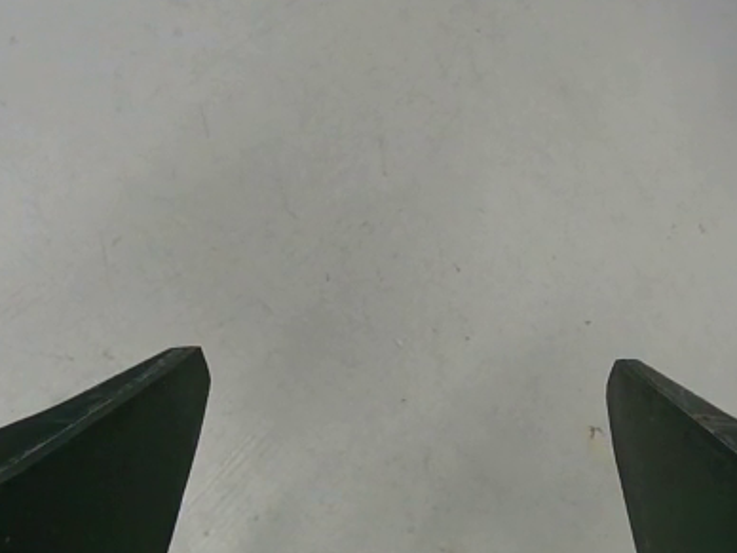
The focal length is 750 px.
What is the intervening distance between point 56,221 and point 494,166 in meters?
0.239

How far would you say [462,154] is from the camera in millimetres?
435

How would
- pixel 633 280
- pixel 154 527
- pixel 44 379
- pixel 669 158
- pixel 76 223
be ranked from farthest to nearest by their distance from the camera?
pixel 669 158 > pixel 633 280 > pixel 76 223 > pixel 44 379 > pixel 154 527

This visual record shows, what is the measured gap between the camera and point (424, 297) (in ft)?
1.329

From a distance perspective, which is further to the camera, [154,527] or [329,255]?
[329,255]

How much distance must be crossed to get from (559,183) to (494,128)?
0.051 metres

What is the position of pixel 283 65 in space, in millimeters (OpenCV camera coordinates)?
(-48, -121, 437)

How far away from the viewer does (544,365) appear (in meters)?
0.402

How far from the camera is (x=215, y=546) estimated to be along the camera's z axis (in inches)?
13.92

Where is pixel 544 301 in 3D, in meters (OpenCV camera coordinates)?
(0.099, 0.014, 0.414)

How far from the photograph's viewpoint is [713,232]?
443 mm

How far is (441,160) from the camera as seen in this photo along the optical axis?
0.432m

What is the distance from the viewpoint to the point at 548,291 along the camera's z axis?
0.416m

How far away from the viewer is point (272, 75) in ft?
1.422

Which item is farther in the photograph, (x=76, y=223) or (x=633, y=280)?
(x=633, y=280)

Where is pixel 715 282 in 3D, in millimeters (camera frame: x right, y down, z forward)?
(208, 3, 432)

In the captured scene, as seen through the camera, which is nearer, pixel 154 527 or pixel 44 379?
pixel 154 527

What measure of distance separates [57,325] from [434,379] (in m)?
0.189

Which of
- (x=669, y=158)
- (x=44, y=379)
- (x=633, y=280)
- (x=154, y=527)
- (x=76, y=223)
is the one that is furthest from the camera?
(x=669, y=158)

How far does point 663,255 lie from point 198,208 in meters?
0.268

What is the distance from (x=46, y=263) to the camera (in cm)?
38.4

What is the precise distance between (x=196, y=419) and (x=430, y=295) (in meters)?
0.264

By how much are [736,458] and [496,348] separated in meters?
0.314
